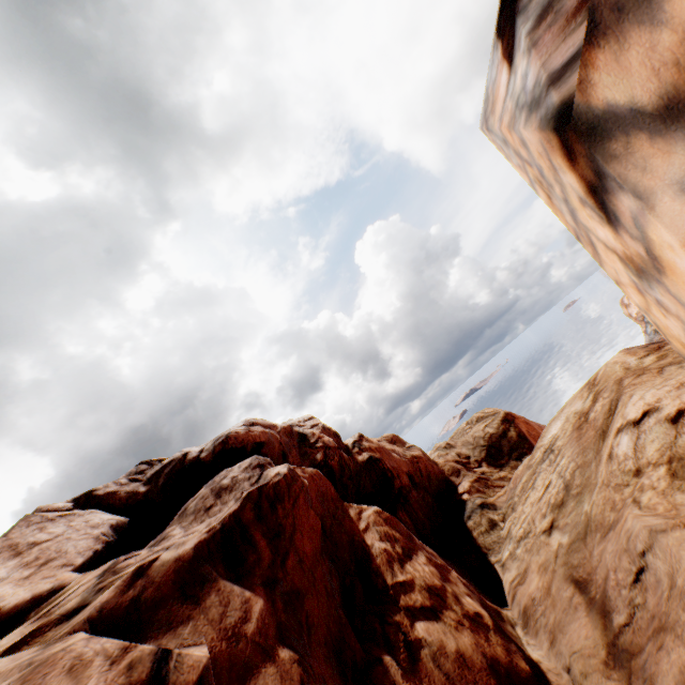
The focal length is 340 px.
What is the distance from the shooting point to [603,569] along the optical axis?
7.59 metres

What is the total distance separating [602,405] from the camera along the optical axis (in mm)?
10977

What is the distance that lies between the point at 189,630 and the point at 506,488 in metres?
16.5

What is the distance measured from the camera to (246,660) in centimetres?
485

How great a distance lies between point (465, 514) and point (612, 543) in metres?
10.4

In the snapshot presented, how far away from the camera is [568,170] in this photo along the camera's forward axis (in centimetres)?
380

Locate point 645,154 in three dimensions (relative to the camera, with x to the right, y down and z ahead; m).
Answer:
(2.16, -1.34, 2.44)

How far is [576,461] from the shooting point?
11023 millimetres

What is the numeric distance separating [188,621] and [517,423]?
78.4ft

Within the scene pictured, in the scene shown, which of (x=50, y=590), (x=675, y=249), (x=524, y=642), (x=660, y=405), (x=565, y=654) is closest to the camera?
(x=675, y=249)

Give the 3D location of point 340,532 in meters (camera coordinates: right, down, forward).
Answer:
(-0.05, 6.43, 11.59)

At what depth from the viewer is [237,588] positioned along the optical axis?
6.11m

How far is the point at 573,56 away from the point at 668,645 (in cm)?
801

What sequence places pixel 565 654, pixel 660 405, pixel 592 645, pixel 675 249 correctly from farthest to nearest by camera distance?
pixel 660 405
pixel 565 654
pixel 592 645
pixel 675 249

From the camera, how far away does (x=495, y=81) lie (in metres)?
6.22

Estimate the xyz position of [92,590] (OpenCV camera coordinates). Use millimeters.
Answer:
(-4122, 4086, 5648)

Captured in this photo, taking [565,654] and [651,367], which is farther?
[651,367]

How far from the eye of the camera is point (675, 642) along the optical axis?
16.4ft

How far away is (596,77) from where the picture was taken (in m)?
2.37

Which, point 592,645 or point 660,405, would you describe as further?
point 660,405

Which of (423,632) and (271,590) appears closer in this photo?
(271,590)

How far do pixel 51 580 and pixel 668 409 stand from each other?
44.7 ft

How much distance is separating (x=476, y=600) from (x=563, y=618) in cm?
221
